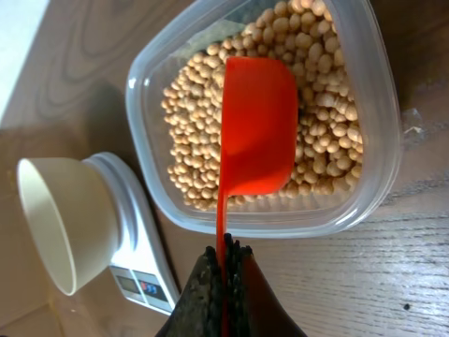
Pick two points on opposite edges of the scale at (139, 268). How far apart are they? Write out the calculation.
Physical size ≈ 22.2 cm
Edge pixels: (100, 152), (154, 310)
Apparent size = √((154 − 100)² + (310 − 152)²) = 167 px
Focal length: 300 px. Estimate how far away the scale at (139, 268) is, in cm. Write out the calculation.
Distance from the camera = focal length × physical size / apparent size = 300 × 22.2 / 167 = 39.9 cm
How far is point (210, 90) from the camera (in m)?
0.181
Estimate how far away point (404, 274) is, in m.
0.176
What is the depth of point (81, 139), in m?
0.478
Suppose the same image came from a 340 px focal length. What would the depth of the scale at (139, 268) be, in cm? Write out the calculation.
Distance from the camera = focal length × physical size / apparent size = 340 × 22.2 / 167 = 45.2 cm
